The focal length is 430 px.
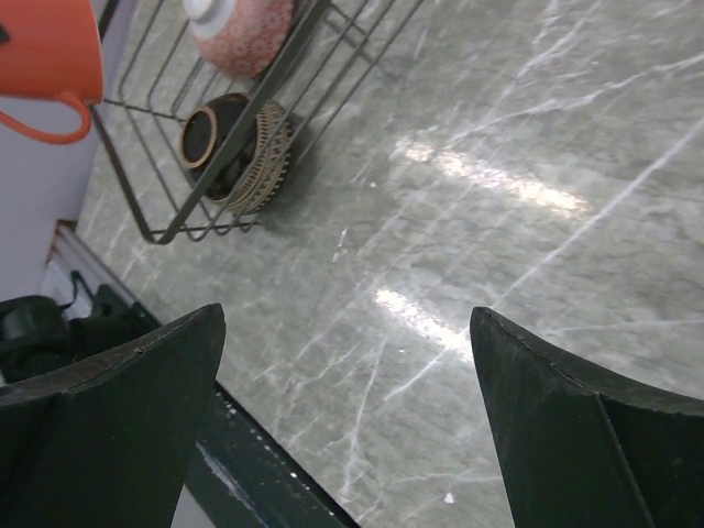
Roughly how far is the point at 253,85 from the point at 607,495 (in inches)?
18.63

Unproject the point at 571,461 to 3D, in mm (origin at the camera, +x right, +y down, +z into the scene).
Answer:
(38, 36, 78)

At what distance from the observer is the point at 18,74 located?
0.958ft

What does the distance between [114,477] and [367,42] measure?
1.231 ft

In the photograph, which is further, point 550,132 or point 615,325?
point 550,132

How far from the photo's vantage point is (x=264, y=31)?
0.39 metres

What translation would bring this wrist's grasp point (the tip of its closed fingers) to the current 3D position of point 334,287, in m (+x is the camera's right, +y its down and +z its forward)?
(-0.017, 0.004, 0.229)

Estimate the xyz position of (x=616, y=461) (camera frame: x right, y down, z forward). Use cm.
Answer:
(3.8, 3.0, 6.4)

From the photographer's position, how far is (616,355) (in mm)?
254

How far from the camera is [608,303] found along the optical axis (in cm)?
25.8

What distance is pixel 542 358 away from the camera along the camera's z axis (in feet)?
0.31

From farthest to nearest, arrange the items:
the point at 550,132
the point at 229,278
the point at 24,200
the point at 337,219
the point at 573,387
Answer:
the point at 24,200, the point at 229,278, the point at 337,219, the point at 550,132, the point at 573,387

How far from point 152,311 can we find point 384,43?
1.374 feet

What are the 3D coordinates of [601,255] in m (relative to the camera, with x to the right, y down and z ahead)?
(0.147, -0.004, 0.262)

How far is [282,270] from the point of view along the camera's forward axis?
0.42 meters

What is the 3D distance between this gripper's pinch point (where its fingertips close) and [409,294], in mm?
191

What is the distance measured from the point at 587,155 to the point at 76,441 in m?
0.29

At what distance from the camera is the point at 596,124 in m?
0.27

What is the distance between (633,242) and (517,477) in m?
0.20

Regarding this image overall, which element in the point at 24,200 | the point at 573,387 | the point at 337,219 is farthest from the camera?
the point at 24,200

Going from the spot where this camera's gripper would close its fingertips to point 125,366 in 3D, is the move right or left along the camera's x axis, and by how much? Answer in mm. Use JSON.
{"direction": "left", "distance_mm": 44}

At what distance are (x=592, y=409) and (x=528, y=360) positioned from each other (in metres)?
0.03

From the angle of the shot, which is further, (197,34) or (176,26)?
(176,26)

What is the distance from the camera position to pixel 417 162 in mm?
339

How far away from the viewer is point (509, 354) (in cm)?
11.0

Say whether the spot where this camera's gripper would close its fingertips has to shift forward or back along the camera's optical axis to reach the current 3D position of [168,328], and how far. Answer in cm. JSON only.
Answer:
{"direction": "back", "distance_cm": 3.2}

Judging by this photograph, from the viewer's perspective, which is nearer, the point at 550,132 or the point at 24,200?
the point at 550,132
